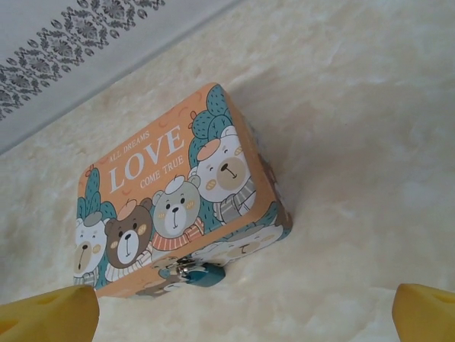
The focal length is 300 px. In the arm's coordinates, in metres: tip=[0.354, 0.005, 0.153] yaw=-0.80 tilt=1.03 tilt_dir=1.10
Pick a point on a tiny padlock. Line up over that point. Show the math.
Tiny padlock: at (205, 276)
Where the gripper would land: (344, 325)
Gap right in the image ≈ -0.100 m
Gap up in the image ≈ 0.039 m
Image right, in the arm's axes = (cos(yaw), sin(yaw)) = (cos(-0.80), sin(-0.80)) = (0.697, -0.717)
Image up, in the arm's axes = (-sin(yaw), cos(yaw)) = (0.717, 0.697)
Move = gap right × image right + gap up × image up = -0.100 × (0.697, -0.717) + 0.039 × (0.717, 0.697) = (-0.042, 0.099) m
Target = tip + move = (0.354, 0.005) + (-0.042, 0.099) = (0.312, 0.104) m
Distance to move = √((-0.042)² + 0.099²) = 0.108 m
Lined up already (within 0.02 m)? 0.108 ≥ 0.02, so no
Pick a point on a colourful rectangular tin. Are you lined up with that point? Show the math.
Colourful rectangular tin: at (168, 191)
Where the gripper would land: (344, 325)
Gap right in the image ≈ -0.101 m
Gap up in the image ≈ 0.093 m
Image right, in the arm's axes = (cos(yaw), sin(yaw)) = (cos(-0.80), sin(-0.80)) = (0.697, -0.717)
Image up, in the arm's axes = (-sin(yaw), cos(yaw)) = (0.717, 0.697)
Move = gap right × image right + gap up × image up = -0.101 × (0.697, -0.717) + 0.093 × (0.717, 0.697) = (-0.004, 0.137) m
Target = tip + move = (0.354, 0.005) + (-0.004, 0.137) = (0.350, 0.142) m
Distance to move = √((-0.004)² + 0.137²) = 0.137 m
Lined up (within 0.02 m)? 0.137 ≥ 0.02, so no
